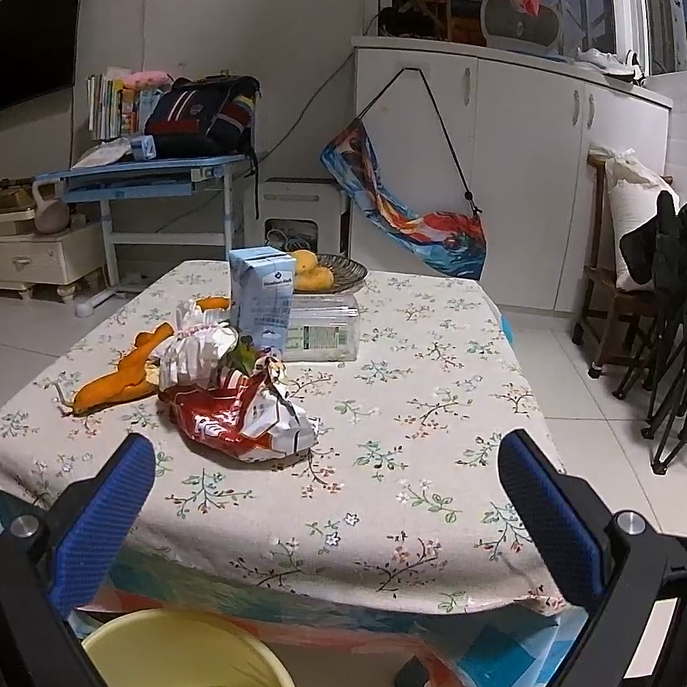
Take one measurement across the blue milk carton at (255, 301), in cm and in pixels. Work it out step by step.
True size ≈ 5.0 cm
Edges: (231, 301), (291, 301)
Apparent size = 291 - 231 = 60 px
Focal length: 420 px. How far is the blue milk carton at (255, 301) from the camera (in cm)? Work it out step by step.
Distance = focal length · true size / apparent size = 420 · 5.0 / 60 = 35.0 cm
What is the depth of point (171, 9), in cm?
135.9
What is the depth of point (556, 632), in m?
0.198
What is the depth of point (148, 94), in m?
1.442
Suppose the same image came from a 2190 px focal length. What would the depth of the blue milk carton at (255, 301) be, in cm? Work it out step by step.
Distance = focal length · true size / apparent size = 2190 · 5.0 / 60 = 182.5 cm
